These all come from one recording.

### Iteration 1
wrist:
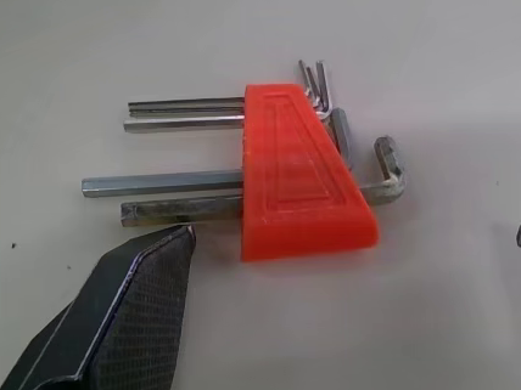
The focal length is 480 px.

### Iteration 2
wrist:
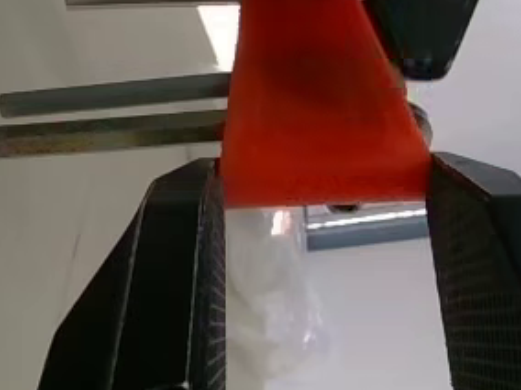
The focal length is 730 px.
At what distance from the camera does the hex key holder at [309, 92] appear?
It's 98 millimetres away.
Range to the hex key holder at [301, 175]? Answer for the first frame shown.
107 millimetres, roughly.
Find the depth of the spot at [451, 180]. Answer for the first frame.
122 millimetres from the camera.
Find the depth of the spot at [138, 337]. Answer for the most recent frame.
65 millimetres, roughly.
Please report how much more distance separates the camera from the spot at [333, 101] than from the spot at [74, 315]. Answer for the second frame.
29 millimetres.
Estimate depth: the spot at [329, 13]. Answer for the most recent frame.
Maybe 108 millimetres.
